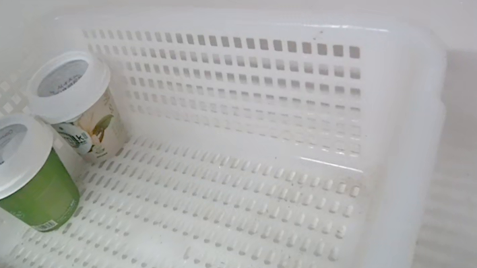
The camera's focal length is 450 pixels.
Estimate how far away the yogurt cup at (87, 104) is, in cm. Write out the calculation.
Actual size ~ 9.7 cm
Edge pixels: (44, 65), (126, 139)
Size in the image = sqrt((126 - 44)**2 + (139 - 65)**2) = 110 px
Distance from the camera = focal length * actual size / size in the image = 450 * 9.7 / 110 = 39.7 cm
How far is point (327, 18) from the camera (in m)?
0.296
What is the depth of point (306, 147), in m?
0.350
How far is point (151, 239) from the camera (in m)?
0.351
